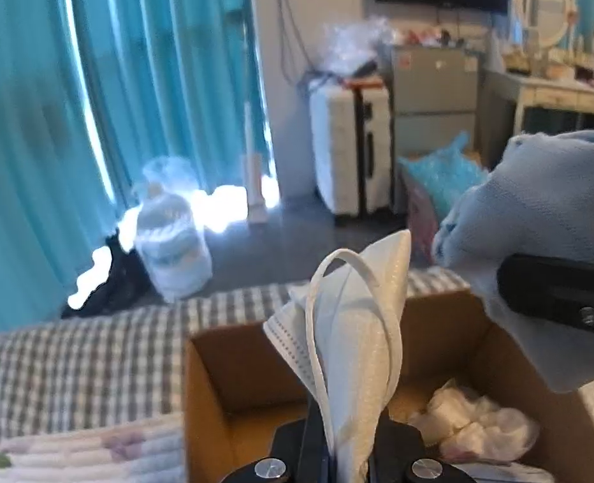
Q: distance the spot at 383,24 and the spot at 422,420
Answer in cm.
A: around 167 cm
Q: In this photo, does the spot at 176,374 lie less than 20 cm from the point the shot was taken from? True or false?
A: false
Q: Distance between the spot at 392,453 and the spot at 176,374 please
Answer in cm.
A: around 27 cm
